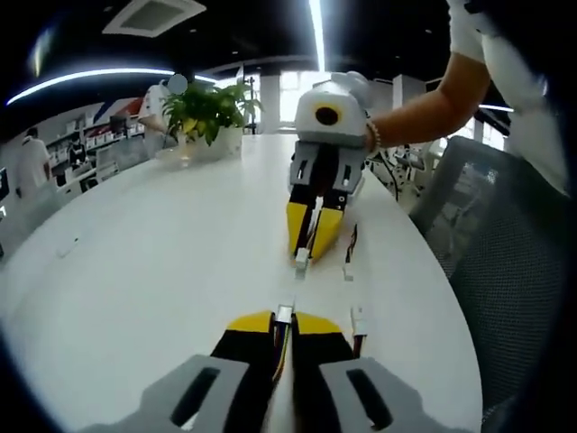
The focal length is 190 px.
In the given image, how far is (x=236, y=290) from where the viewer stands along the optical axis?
0.156m

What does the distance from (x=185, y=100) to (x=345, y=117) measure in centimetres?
60.7

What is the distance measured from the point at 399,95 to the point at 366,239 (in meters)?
5.018

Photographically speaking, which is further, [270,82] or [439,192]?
[270,82]

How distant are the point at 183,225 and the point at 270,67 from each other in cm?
517.2

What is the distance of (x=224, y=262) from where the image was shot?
0.615ft

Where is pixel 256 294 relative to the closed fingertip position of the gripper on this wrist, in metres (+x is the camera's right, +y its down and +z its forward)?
(-0.024, 0.011, 0.030)

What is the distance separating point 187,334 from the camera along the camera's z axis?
0.114 m

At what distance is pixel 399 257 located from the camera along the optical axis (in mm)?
192

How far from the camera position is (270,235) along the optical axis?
231mm

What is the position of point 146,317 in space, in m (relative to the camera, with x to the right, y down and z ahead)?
(-0.123, 0.083, 0.118)

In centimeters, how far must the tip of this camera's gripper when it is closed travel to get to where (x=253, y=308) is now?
3.4

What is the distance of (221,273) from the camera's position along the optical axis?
0.570 ft

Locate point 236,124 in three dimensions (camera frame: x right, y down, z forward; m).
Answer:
(-0.186, -0.361, 0.620)

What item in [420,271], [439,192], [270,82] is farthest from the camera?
[270,82]

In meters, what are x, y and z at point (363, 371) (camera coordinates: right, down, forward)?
(0.026, 0.051, 0.047)

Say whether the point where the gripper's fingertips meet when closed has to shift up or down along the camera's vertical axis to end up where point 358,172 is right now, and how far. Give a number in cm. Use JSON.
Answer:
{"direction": "up", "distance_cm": 10.2}

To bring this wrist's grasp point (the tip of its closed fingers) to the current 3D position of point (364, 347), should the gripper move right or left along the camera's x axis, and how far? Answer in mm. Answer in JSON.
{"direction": "right", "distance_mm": 58}

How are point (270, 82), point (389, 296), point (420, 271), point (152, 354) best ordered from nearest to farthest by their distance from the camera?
1. point (152, 354)
2. point (389, 296)
3. point (420, 271)
4. point (270, 82)

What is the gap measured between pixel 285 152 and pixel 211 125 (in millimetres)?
314

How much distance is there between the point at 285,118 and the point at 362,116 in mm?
4777

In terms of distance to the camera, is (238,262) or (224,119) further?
(224,119)

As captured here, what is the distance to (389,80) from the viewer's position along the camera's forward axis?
3.377 m

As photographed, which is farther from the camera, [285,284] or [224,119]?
[224,119]

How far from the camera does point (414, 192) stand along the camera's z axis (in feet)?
8.360

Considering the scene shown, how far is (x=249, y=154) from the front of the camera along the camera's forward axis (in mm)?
715

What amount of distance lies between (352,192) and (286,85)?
197.48 inches
